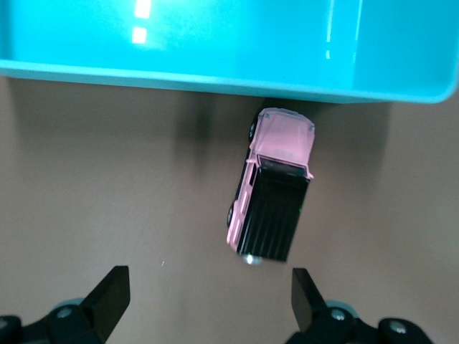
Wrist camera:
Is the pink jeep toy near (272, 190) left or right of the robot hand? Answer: Right
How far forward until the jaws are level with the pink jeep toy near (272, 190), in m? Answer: Approx. 0.06 meters
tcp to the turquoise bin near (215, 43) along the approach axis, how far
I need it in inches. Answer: Approx. 4 inches
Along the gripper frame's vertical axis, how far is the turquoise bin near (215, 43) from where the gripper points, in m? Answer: Up by 0.16 meters
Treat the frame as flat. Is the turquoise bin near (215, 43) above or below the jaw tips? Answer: Above
